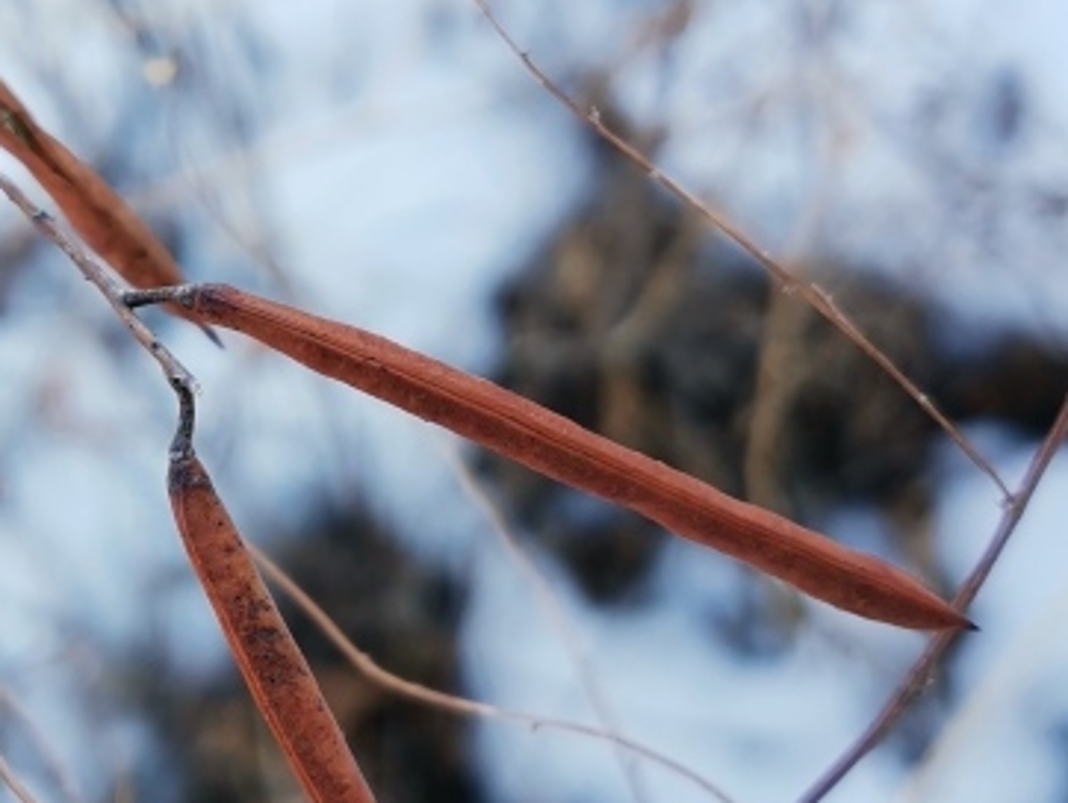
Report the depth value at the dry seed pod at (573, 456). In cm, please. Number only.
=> 11.1
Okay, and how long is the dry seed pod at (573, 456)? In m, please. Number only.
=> 0.043
